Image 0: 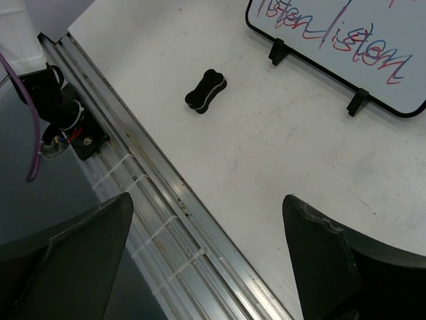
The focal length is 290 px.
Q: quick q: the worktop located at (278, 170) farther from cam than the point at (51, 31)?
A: no
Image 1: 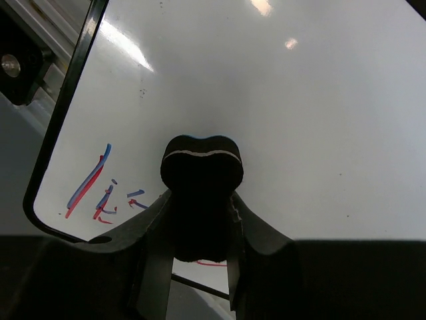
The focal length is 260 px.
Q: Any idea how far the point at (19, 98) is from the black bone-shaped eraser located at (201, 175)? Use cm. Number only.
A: 23.1
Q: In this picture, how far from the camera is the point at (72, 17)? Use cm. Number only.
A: 22.1
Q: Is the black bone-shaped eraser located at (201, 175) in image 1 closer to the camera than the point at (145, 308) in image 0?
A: yes
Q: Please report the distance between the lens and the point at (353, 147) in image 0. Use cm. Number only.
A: 36.8
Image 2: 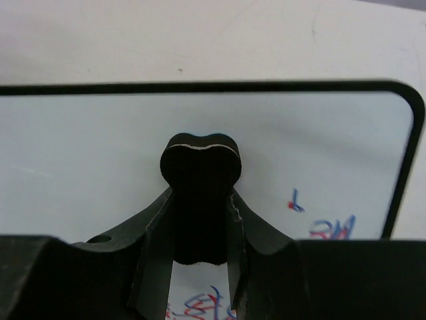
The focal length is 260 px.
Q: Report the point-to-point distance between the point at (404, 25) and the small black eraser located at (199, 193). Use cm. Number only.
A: 36.3
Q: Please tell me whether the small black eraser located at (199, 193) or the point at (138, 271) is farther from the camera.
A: small black eraser located at (199, 193)
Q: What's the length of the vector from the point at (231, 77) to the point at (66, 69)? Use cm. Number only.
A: 22.6
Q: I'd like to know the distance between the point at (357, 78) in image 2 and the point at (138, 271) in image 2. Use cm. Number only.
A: 33.0
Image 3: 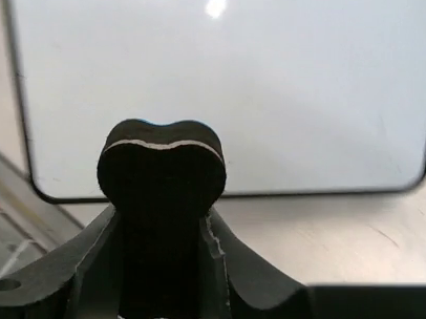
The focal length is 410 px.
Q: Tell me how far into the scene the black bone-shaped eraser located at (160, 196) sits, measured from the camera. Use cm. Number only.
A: 12.7
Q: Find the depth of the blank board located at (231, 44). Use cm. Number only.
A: 26.3
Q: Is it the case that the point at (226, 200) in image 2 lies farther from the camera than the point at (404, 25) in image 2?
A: no
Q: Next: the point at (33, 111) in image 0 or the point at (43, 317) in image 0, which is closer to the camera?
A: point at (43, 317) in image 0
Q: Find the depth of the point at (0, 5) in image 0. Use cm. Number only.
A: 39.1
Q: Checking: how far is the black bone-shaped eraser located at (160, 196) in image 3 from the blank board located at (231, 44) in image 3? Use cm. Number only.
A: 16.2
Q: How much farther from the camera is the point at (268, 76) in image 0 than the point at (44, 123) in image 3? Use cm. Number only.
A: 17.7
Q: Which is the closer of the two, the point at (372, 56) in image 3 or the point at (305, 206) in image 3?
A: point at (372, 56) in image 3
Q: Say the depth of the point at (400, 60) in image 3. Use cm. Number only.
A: 26.8
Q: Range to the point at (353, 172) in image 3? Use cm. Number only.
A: 29.4
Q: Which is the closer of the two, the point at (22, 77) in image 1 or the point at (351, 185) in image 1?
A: point at (351, 185) in image 1
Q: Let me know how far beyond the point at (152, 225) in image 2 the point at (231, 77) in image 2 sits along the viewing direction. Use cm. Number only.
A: 23.1
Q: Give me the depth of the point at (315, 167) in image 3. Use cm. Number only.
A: 29.2
